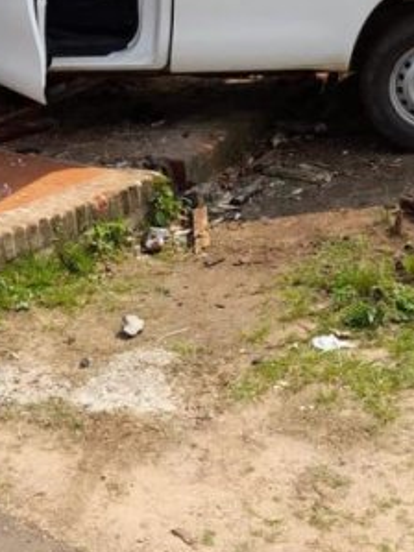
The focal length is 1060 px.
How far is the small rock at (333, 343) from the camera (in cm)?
433.6
